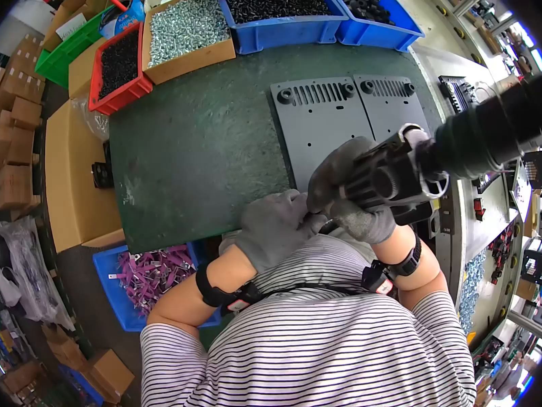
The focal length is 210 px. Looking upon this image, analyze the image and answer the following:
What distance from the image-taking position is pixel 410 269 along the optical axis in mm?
233

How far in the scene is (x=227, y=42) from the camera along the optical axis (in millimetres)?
262

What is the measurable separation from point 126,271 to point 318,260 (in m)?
0.675

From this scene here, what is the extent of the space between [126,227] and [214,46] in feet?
1.156

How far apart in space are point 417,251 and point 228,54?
0.434 metres

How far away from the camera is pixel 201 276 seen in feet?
0.903

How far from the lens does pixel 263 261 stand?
0.843 ft

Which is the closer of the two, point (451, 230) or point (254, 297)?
point (254, 297)

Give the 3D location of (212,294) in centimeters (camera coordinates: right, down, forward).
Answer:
(-8.3, 12.9, 26.8)

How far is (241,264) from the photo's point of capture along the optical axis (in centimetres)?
26.4

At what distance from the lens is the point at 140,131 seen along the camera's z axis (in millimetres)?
311

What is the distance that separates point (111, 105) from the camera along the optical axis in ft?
0.919

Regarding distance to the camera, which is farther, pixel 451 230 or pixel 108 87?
pixel 451 230

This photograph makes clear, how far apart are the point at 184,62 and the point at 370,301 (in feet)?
1.527

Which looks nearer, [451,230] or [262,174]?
[262,174]

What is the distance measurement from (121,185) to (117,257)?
1.662ft

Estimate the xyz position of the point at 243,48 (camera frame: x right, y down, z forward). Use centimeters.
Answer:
(-4.4, -27.9, 29.5)

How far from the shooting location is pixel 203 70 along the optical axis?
1.018ft

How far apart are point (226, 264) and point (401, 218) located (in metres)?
0.223

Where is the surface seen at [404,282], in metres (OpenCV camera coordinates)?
(0.203, 0.115, 0.250)

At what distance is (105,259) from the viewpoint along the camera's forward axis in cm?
54.1
